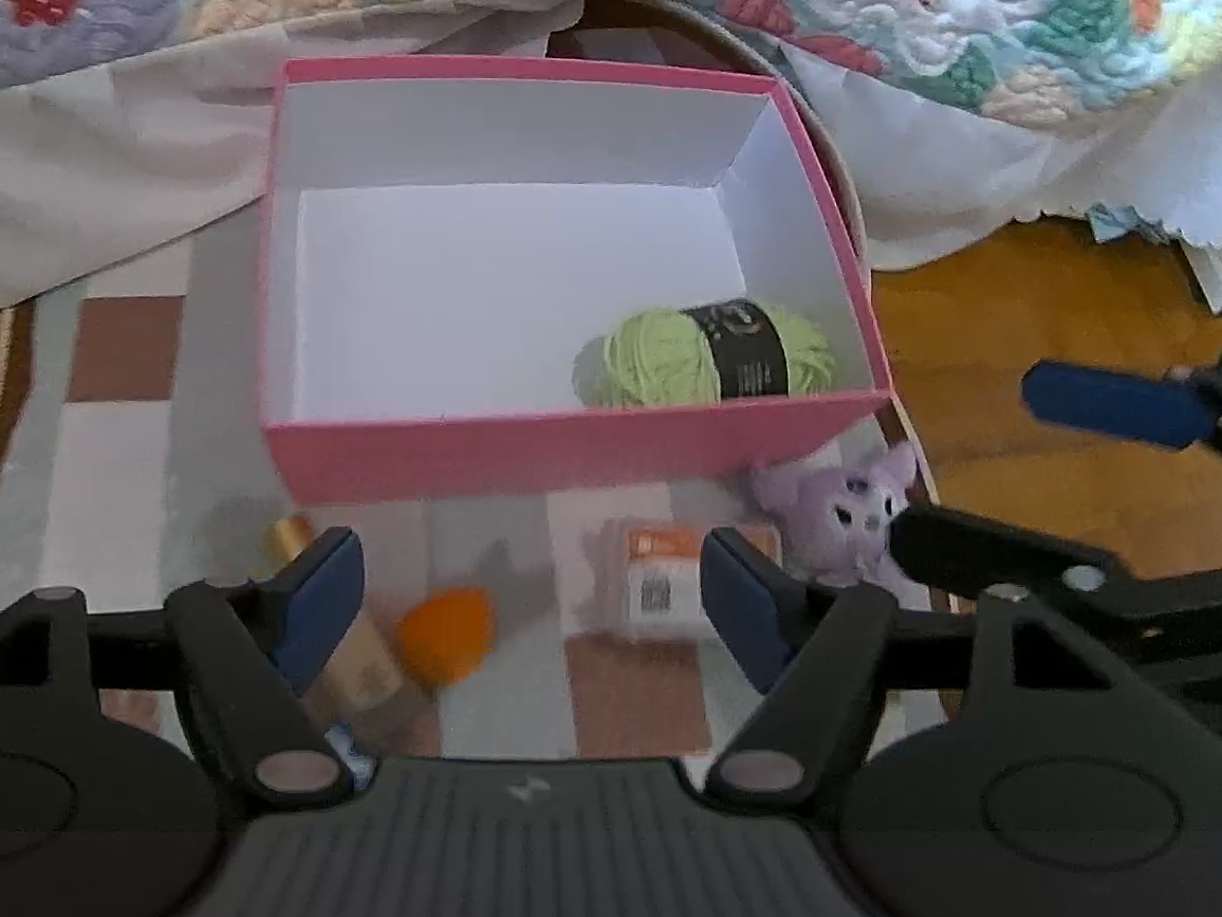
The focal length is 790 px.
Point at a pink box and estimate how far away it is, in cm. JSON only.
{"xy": [460, 219], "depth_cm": 47.5}
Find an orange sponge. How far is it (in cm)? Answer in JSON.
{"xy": [442, 639], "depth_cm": 33.0}
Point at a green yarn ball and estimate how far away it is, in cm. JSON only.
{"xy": [660, 362], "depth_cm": 37.6}
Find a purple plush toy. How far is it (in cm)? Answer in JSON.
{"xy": [835, 515], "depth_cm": 38.7}
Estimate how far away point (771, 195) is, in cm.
44.7
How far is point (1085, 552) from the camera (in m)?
0.12
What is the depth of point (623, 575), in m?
0.36
